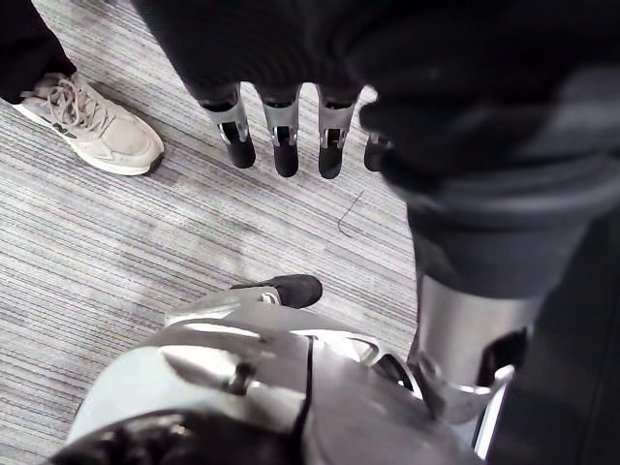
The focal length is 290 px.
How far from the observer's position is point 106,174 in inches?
20.57

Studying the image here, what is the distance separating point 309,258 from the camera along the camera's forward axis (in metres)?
0.595

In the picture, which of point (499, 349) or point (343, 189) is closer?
point (499, 349)

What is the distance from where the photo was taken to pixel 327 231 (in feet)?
2.006

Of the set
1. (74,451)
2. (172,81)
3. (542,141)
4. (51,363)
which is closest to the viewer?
(542,141)

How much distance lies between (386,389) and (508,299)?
0.059m

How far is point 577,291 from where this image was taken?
60.2 cm

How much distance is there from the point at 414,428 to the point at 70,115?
592 millimetres

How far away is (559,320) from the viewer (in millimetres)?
581

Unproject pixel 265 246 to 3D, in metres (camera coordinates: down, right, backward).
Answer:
(0.010, -0.105, -0.577)

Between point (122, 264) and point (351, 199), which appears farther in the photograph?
point (351, 199)

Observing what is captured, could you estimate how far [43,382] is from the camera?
47.1 centimetres

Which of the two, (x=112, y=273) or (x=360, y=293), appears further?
(x=360, y=293)

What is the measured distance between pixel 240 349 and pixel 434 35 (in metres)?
0.106

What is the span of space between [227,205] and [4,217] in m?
0.356

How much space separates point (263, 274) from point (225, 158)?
0.790ft

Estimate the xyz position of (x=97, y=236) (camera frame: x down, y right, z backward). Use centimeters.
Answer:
(-0.8, -38.5, -50.9)

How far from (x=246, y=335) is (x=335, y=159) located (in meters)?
0.121

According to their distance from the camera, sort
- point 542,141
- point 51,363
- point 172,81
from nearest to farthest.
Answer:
1. point 542,141
2. point 51,363
3. point 172,81

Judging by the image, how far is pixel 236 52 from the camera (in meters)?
0.077

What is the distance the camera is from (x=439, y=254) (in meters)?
0.067

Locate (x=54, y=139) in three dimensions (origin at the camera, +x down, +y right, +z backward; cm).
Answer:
(-17.8, -46.1, -50.8)

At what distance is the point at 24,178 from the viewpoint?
1.611ft
